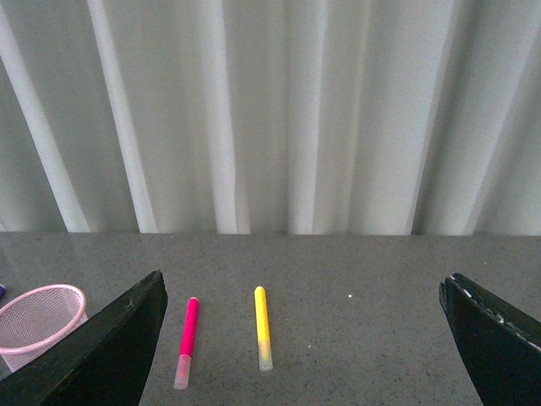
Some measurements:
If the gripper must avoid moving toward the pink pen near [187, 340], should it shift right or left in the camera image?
right

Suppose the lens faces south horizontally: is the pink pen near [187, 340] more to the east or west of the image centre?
east

